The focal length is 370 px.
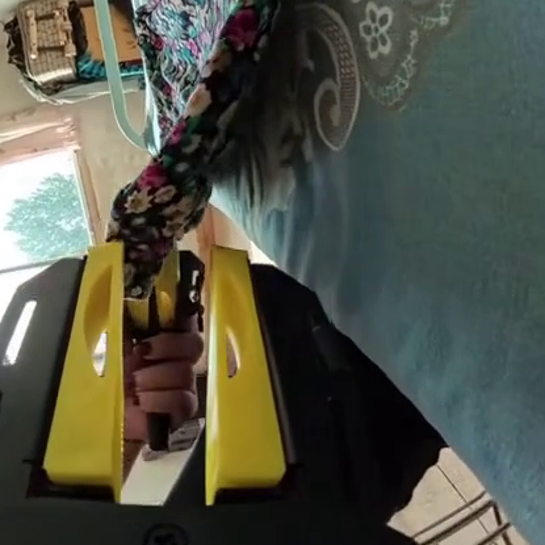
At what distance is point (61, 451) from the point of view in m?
0.06

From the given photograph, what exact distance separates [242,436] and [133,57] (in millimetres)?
2334

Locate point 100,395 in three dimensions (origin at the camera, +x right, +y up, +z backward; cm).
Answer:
(-3.4, -2.6, -6.7)

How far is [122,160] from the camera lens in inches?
102.76

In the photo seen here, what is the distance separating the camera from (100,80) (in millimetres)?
1919

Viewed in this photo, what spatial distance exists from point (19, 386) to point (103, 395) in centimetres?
1.9

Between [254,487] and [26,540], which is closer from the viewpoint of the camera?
[26,540]

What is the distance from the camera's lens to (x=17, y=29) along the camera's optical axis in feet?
4.79

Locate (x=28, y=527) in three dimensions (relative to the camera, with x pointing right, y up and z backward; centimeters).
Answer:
(-3.3, -3.9, -3.8)

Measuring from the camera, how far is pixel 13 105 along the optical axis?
6.838 ft

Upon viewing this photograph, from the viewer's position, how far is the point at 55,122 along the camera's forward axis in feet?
7.35

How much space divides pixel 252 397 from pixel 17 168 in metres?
3.23

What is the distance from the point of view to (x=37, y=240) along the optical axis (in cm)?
277.9

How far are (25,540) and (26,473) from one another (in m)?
0.02

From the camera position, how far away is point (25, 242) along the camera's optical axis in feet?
9.00

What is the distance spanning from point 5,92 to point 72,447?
3.03 m

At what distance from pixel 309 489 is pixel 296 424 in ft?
0.04

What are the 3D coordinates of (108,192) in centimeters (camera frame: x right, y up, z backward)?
(-127.3, 64.4, -265.9)

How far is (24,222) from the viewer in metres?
2.66
